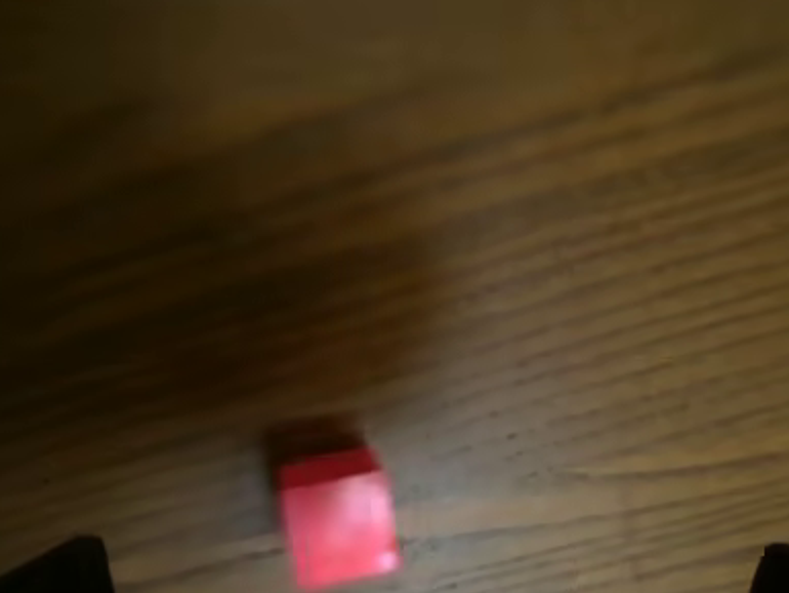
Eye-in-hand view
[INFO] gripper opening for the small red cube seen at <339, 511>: 27 mm
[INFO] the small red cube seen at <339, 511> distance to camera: 166 mm
